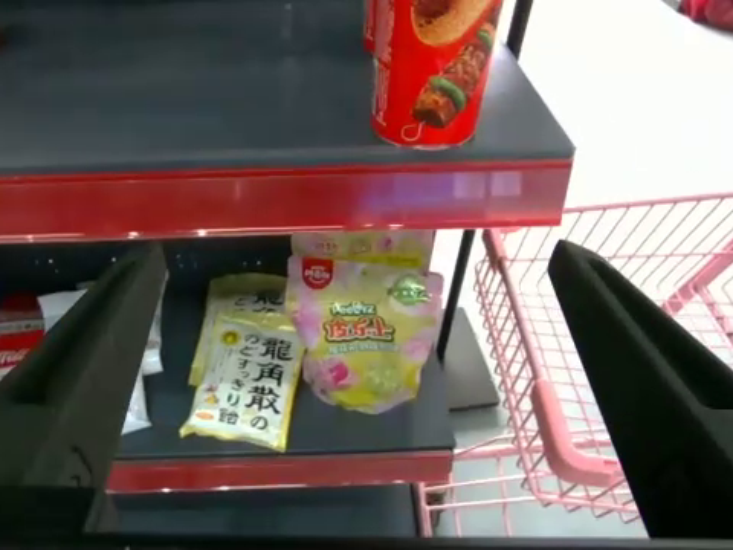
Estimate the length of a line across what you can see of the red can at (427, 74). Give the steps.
True span ~ 6.1 cm
Opposite edges: (374, 74), (487, 74)
Span in pixels = 487 - 374 = 113 px
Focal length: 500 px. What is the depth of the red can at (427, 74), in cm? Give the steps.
Distance from the camera = focal length * true span / span in pixels = 500 * 6.1 / 113 = 27.0 cm
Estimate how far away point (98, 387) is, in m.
0.089
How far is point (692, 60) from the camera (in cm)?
246.9
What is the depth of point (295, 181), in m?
0.295
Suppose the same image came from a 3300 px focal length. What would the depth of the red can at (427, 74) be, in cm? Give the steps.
Distance from the camera = focal length * true span / span in pixels = 3300 * 6.1 / 113 = 178.1 cm
